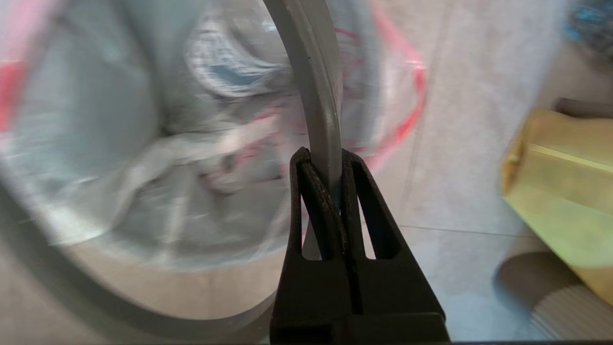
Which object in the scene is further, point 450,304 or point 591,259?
point 450,304

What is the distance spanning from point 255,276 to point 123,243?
1.196 feet

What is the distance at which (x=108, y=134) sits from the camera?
0.224 metres

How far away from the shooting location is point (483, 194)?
549 mm

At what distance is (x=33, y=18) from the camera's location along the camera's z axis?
0.179 m

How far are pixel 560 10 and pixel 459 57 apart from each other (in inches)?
6.28

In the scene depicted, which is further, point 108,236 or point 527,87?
point 527,87

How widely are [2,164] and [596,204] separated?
0.602m

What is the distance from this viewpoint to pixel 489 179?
1.776 ft

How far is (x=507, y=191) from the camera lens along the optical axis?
52.3cm

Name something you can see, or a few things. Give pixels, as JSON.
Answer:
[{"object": "hoop", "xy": [321, 92]}]

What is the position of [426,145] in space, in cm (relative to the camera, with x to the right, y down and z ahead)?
(19.4, -4.3, 51.4)

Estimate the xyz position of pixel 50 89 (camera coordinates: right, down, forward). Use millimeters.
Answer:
(-158, -51, 195)

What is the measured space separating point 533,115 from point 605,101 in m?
0.131

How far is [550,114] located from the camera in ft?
1.575

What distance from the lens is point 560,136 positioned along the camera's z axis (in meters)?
0.439

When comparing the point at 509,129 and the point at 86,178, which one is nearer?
the point at 86,178

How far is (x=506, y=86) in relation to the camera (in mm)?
493
